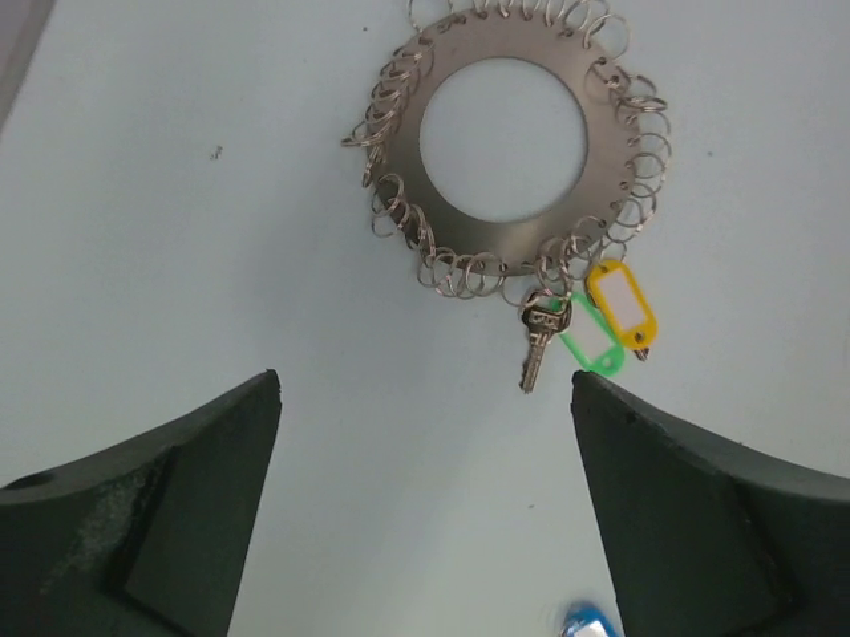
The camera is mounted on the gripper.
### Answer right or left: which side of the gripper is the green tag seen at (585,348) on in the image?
right

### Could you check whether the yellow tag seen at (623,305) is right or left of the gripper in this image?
right

